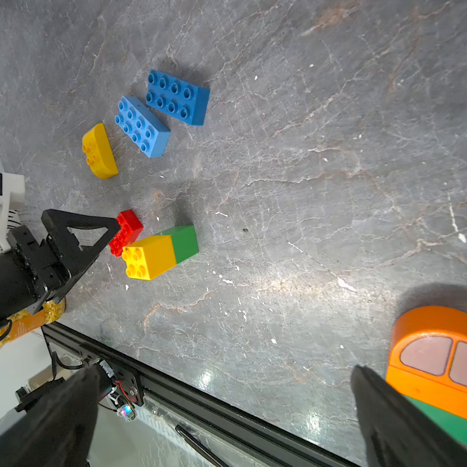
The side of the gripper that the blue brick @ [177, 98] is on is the left.
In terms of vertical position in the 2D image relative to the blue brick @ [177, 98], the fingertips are further down.
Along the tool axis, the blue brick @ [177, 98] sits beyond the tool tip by 21.5 cm.
